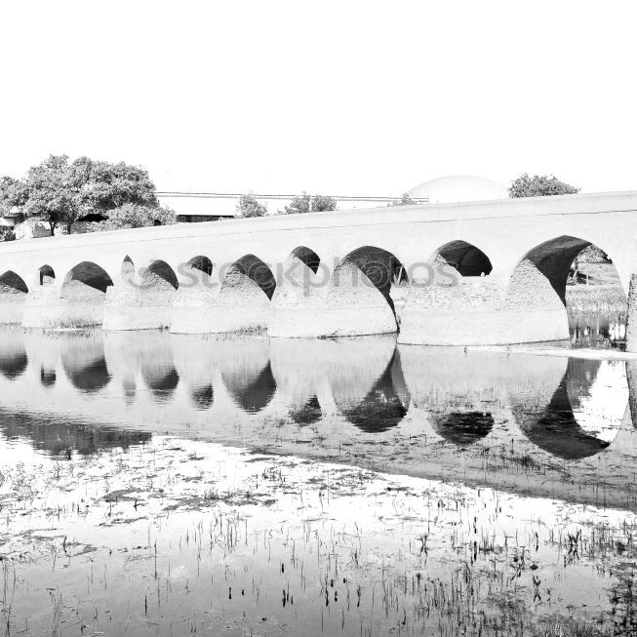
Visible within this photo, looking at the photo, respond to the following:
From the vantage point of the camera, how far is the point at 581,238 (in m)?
32.3

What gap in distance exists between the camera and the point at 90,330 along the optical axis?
4941cm

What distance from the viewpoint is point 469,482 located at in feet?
45.4

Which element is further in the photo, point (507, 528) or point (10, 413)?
point (10, 413)

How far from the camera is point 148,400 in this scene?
2379 centimetres

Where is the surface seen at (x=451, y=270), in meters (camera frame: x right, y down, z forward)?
(5.79, -2.10, 36.23)

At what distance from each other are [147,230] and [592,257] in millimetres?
40339

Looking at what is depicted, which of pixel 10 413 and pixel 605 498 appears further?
pixel 10 413

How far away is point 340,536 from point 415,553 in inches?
45.1

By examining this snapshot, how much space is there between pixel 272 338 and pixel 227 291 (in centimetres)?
507

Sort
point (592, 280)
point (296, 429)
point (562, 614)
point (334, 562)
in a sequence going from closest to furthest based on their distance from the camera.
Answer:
point (562, 614) → point (334, 562) → point (296, 429) → point (592, 280)

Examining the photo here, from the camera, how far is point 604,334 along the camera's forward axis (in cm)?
3712

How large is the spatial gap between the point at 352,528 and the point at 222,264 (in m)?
33.1

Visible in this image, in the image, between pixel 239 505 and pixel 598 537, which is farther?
pixel 239 505

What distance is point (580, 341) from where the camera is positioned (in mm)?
34829

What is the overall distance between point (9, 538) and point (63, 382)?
57.0ft

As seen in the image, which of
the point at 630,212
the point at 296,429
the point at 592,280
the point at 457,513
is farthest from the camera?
the point at 592,280

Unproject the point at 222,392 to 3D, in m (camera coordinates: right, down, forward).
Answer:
(-2.91, 2.24, 25.11)

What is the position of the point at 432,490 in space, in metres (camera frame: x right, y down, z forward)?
(1.81, 2.72, 13.33)

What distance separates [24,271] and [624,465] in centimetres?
4540

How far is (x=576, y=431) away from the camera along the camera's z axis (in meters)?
18.2

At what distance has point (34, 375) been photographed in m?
30.0

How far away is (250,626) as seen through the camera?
27.3ft
